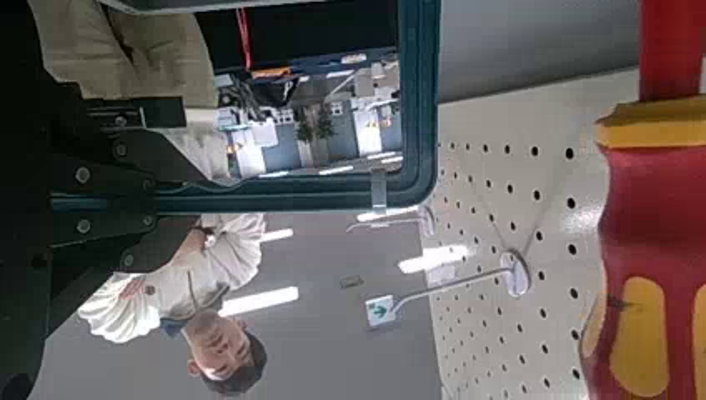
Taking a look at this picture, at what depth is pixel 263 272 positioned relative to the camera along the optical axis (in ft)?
10.985

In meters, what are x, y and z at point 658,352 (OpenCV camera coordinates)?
(0.062, 0.030, 0.073)

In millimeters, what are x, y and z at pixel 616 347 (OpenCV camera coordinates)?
(57, 32, 79)

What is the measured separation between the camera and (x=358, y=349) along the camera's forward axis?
280.5cm

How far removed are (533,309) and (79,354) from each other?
3268 mm

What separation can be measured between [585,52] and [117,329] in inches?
44.22

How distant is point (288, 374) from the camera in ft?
8.786

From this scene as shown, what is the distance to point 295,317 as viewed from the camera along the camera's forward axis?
3.048m

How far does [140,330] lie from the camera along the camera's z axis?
0.971 metres

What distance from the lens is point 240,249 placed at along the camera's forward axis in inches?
38.51

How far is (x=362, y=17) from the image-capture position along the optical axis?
1.516m

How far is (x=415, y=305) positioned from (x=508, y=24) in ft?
9.768

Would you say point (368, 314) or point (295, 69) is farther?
point (368, 314)

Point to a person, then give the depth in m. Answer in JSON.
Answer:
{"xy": [183, 284], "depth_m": 0.985}

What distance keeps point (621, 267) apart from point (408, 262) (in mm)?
3395

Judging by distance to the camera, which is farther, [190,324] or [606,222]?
[190,324]

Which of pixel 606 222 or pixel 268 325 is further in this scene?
pixel 268 325

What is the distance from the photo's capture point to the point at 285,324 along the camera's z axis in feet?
9.852
